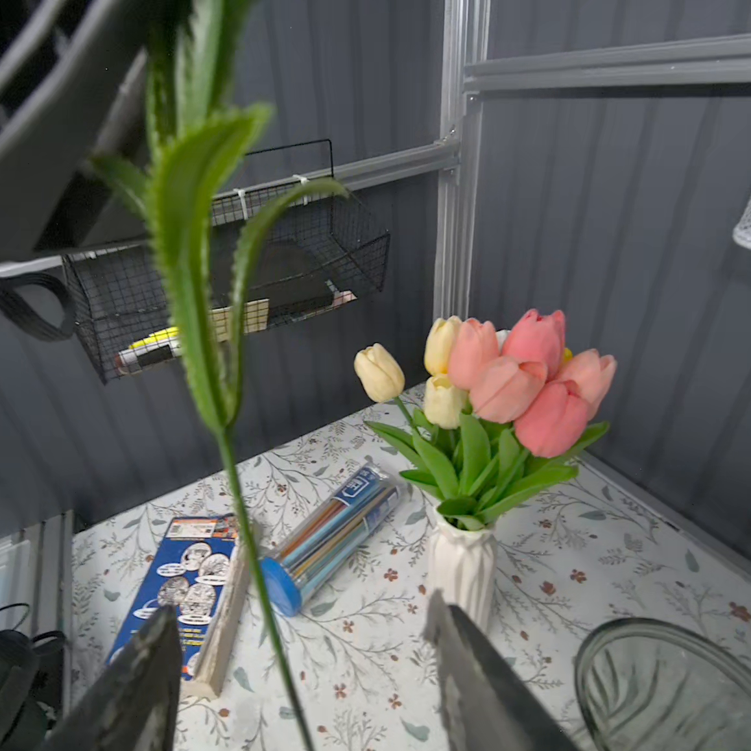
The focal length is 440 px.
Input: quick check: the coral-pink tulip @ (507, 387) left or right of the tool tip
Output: right
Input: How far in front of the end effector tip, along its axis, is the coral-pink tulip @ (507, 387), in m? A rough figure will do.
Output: around 0.16 metres
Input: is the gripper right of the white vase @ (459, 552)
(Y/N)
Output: N
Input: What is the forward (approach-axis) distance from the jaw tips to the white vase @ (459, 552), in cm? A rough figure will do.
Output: around 21 centimetres
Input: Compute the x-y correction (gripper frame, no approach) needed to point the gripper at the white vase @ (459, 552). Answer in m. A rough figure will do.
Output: right 0.12 metres, down 0.20 metres
